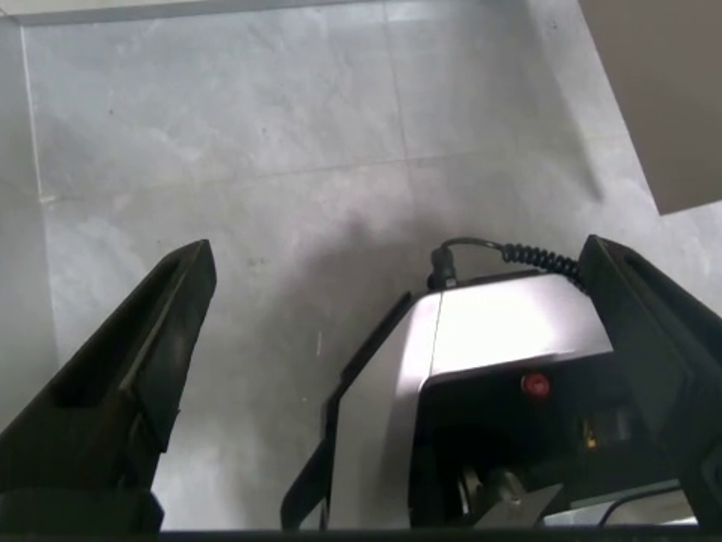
Q: how far between the grey floor tiles at (260, 136) and pixel (182, 86)
A: Between the grey floor tiles at (260, 136) and pixel (182, 86), the distance is 144 mm.
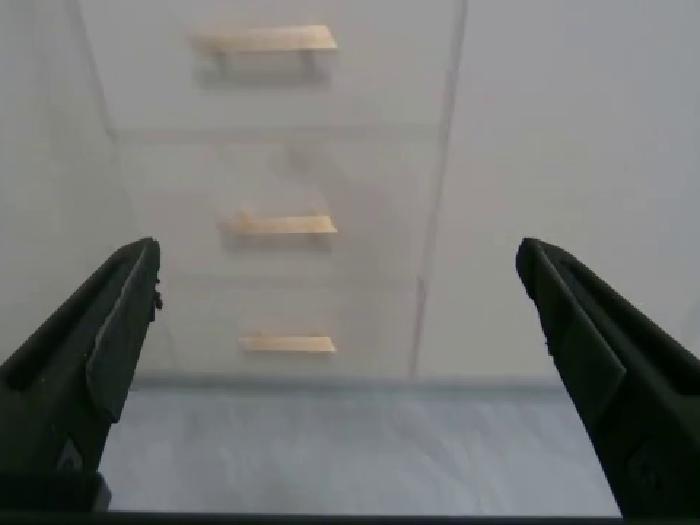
Q: how far between pixel (111, 69) and the gold handle at (277, 223)
A: Between pixel (111, 69) and the gold handle at (277, 223), the distance is 273 mm.
